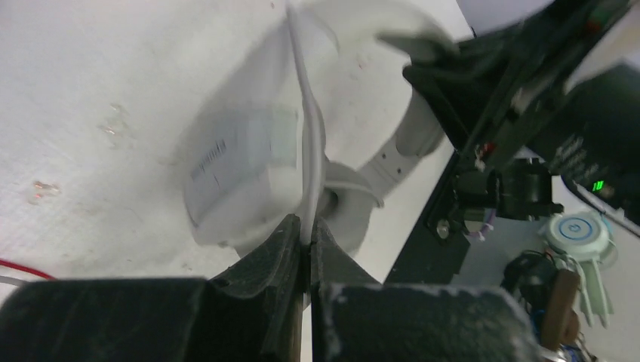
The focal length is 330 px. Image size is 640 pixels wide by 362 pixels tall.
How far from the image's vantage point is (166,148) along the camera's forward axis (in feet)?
0.941

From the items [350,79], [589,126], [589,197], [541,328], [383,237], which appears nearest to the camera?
[589,126]

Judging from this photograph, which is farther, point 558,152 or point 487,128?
point 487,128

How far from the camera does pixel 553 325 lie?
54.0 cm

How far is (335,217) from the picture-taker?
21.0 centimetres

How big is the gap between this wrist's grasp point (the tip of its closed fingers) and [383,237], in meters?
0.309

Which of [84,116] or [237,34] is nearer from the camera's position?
[84,116]

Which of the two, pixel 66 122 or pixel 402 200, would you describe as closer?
pixel 66 122

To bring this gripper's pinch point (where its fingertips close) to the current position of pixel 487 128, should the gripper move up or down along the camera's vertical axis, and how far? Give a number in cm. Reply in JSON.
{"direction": "up", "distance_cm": 4.8}

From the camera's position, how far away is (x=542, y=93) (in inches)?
5.49

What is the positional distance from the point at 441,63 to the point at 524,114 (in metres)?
0.079

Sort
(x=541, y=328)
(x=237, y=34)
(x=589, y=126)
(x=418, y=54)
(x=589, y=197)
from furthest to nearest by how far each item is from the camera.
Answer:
(x=541, y=328) > (x=237, y=34) > (x=418, y=54) > (x=589, y=197) > (x=589, y=126)

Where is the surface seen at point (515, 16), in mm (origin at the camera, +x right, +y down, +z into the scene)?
(354, -301, 578)

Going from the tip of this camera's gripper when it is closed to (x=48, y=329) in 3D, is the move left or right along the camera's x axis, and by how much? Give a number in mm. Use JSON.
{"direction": "left", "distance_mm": 21}

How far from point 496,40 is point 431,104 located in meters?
0.059

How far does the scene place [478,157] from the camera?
0.685 ft

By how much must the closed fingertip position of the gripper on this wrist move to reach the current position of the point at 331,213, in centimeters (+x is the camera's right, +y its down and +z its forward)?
(1.4, 0.2, 6.3)

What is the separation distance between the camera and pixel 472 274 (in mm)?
562

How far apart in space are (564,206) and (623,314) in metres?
0.503

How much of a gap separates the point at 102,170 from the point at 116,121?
42 mm

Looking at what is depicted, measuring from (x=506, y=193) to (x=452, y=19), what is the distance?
0.305 meters

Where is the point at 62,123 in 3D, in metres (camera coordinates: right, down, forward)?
(-0.194, -0.047, 0.245)

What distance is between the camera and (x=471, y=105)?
0.200 meters

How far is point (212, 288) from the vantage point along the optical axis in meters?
0.039

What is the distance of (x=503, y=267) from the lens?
2.051ft

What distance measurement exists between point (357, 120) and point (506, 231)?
428 millimetres

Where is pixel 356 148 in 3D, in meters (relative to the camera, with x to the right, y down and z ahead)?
(0.049, -0.047, 0.414)
